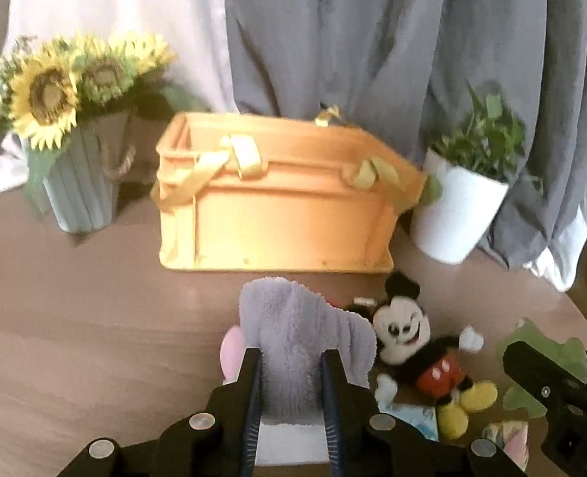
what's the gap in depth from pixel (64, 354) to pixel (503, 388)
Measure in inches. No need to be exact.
roughly 2 inches
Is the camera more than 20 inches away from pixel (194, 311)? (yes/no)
no
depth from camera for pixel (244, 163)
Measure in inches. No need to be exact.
roughly 12 inches
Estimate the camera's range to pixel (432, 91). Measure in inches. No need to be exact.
roughly 21 inches
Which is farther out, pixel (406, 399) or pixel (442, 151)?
pixel (442, 151)
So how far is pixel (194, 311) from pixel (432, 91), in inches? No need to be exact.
roughly 21 inches
